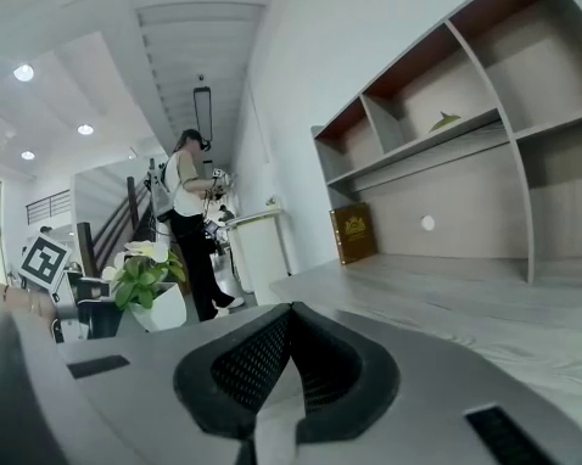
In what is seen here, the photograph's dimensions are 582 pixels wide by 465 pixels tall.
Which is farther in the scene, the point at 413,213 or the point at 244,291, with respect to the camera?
the point at 244,291

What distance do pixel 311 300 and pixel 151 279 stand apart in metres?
0.397

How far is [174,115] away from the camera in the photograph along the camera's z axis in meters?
2.121

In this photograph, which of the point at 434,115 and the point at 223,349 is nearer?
the point at 223,349

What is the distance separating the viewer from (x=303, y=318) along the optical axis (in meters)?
0.098

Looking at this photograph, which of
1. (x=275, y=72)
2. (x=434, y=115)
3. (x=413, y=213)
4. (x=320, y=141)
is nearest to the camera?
(x=434, y=115)

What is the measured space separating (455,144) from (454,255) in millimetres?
317

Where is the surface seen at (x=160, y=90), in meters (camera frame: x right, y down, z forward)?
(-1.621, -1.691, 1.579)

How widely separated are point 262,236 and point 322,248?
42.1 centimetres

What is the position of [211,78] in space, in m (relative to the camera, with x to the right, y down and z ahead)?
(-0.997, -1.873, 1.711)

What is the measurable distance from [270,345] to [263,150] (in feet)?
6.467

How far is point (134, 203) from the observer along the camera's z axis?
3.551 meters

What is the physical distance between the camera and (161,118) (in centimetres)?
195.5

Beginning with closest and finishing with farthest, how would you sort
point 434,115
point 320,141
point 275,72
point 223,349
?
point 223,349
point 434,115
point 320,141
point 275,72

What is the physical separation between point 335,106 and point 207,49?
70.44 inches

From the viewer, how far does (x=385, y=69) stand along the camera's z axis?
0.343 meters

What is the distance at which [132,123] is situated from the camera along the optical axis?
8.542 ft

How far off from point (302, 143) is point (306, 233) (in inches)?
25.14

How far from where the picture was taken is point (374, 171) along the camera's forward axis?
0.619m

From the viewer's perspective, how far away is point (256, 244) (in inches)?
50.73

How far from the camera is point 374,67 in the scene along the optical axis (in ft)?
1.564

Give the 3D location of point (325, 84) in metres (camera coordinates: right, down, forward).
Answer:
(0.172, -0.718, 0.727)
